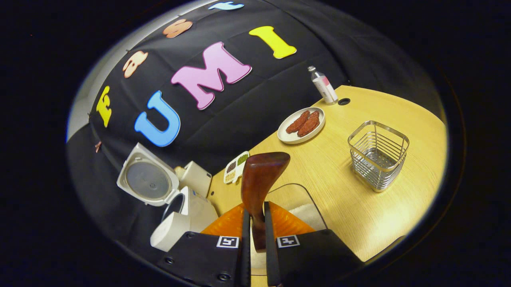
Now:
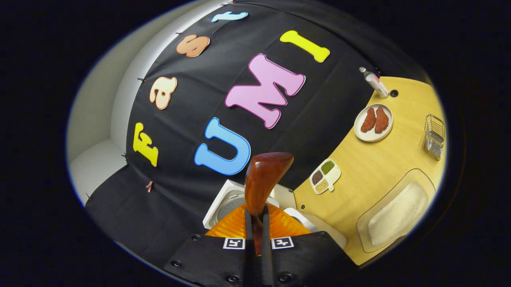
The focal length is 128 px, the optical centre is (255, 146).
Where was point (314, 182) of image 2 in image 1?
[227, 171]
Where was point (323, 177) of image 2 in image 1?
[235, 168]
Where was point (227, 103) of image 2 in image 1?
[172, 80]
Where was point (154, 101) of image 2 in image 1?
[125, 69]
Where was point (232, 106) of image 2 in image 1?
[175, 83]
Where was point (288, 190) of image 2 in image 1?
[206, 174]
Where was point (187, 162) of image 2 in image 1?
[129, 127]
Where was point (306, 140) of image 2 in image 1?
[231, 128]
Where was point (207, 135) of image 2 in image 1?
[149, 105]
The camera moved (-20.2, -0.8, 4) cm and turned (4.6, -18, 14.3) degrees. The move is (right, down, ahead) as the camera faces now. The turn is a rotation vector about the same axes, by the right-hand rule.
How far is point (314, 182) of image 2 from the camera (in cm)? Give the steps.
Match in image 1: (227, 171)
Lens distortion: too large to triangulate
Depth by eye ≈ 57.5 cm
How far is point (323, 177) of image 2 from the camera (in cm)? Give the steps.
Match in image 1: (235, 168)
Lens distortion: too large to triangulate
Depth by eye ≈ 53.3 cm
